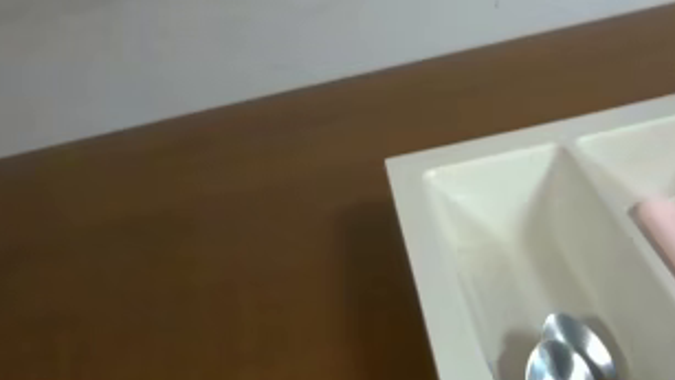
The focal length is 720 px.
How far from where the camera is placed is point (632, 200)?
37.8 cm

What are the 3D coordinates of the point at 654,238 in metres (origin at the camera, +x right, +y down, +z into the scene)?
(0.156, 0.024, 0.356)

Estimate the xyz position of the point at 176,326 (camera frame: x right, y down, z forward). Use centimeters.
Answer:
(-8.7, 7.4, 38.6)

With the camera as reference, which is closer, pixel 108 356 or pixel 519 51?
pixel 108 356

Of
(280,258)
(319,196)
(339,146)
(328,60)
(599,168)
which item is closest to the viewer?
(599,168)

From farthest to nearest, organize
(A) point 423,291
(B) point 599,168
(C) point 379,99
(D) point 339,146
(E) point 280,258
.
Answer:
(C) point 379,99
(D) point 339,146
(E) point 280,258
(B) point 599,168
(A) point 423,291

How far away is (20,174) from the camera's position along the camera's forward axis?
0.597 m

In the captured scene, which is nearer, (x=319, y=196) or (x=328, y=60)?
(x=319, y=196)

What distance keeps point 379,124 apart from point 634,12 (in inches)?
9.76

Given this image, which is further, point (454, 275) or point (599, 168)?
point (599, 168)

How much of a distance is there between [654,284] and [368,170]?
22.7cm

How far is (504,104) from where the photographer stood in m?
0.511

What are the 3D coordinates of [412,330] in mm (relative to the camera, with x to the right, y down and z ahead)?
(35, 67, 345)

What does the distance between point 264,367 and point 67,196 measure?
273 mm

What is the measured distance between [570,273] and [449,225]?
0.065 meters

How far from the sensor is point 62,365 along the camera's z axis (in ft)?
1.241

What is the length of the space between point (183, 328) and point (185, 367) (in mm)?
29

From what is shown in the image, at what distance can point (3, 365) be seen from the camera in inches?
15.32

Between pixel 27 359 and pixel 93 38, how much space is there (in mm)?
296

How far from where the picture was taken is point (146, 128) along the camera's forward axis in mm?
618

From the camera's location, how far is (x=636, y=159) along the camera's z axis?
1.212 ft

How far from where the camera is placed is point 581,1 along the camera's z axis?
589 millimetres

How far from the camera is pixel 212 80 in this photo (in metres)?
0.608
